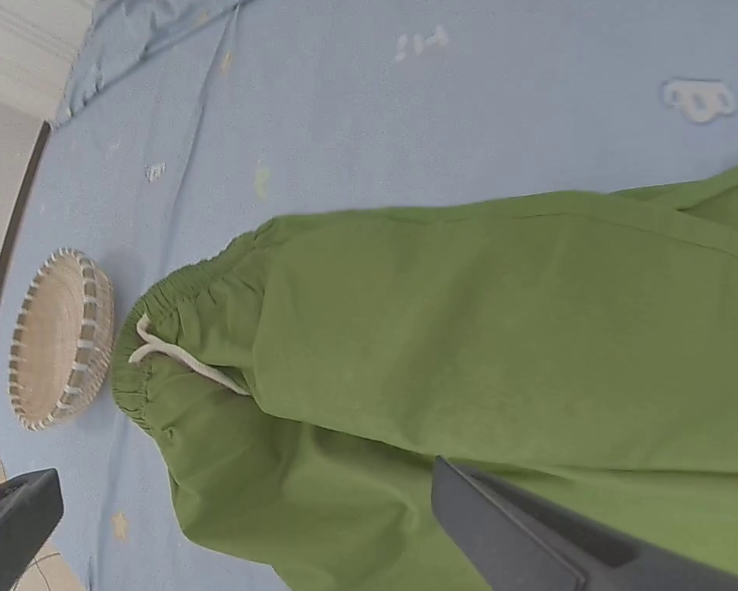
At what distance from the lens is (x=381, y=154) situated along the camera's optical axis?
0.33m

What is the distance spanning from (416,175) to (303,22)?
27.9cm

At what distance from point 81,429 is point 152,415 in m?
0.35

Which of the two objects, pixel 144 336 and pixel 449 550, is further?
pixel 144 336

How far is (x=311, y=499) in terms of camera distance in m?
0.26

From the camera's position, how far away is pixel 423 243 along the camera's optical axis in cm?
26.7

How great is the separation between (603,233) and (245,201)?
32.0 centimetres

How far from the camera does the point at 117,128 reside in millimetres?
636

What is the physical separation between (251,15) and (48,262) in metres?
0.50

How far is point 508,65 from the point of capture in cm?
29.2

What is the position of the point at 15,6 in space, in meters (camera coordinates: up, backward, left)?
(1.121, -0.878, 1.229)

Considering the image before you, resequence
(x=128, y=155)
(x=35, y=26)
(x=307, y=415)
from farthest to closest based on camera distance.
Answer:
1. (x=35, y=26)
2. (x=128, y=155)
3. (x=307, y=415)

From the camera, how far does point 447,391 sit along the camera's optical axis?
0.21 metres

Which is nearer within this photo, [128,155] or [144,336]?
[144,336]

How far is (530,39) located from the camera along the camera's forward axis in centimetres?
28.6

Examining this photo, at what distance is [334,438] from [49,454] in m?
0.56

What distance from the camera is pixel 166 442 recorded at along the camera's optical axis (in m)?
0.24

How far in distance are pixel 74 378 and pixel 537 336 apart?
447mm

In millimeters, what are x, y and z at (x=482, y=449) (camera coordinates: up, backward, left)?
(-77, -203, -60)

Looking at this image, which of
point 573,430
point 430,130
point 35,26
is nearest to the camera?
point 573,430

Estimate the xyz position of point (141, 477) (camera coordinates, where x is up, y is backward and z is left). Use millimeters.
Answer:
(-211, -375, 240)

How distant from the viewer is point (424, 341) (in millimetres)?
224

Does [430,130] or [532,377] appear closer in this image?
[532,377]
